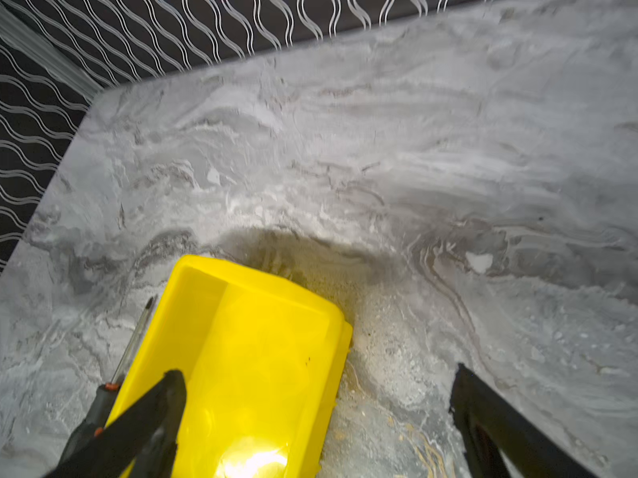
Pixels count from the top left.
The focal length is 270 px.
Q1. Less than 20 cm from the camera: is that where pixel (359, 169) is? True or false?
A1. False

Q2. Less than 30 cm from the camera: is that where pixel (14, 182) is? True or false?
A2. False

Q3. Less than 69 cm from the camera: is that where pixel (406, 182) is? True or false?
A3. True

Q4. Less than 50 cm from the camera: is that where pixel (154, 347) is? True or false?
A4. True

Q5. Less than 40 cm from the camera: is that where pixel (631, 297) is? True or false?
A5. True

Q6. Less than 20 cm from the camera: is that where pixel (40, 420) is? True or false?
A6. False

